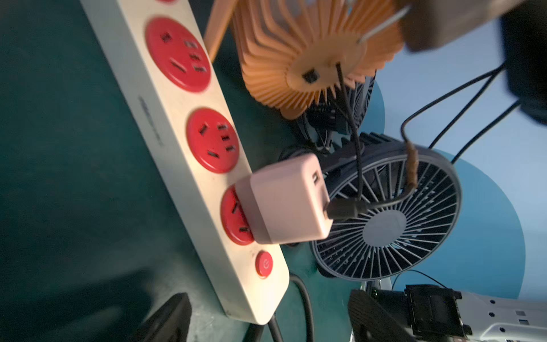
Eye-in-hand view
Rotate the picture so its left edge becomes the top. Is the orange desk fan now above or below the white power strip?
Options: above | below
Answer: below
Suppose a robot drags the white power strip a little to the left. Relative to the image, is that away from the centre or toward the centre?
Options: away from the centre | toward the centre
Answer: away from the centre
